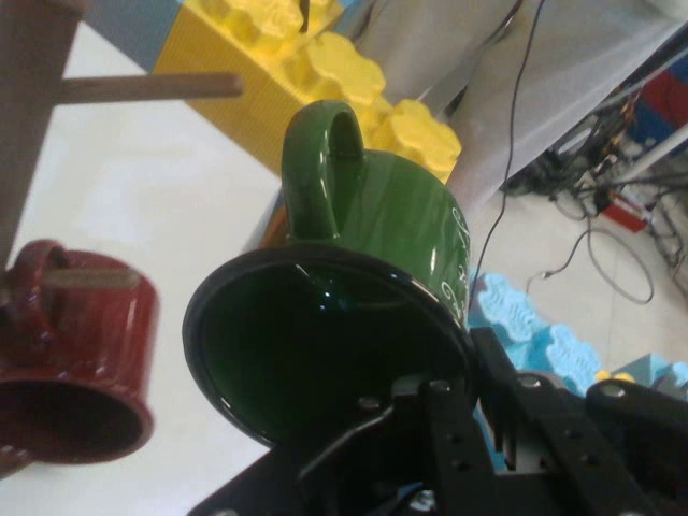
Locate the red mug with one point. Answer 'not visible' if you can't see it.

(x=76, y=355)

